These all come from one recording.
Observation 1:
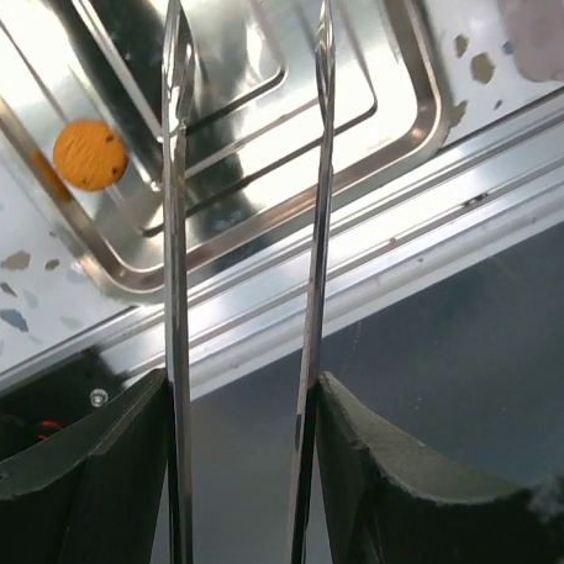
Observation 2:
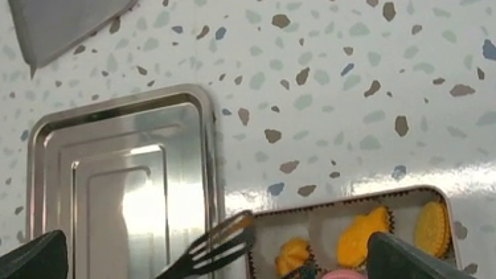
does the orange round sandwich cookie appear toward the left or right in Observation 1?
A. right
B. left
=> B
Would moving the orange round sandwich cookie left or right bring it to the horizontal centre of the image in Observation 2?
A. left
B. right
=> A
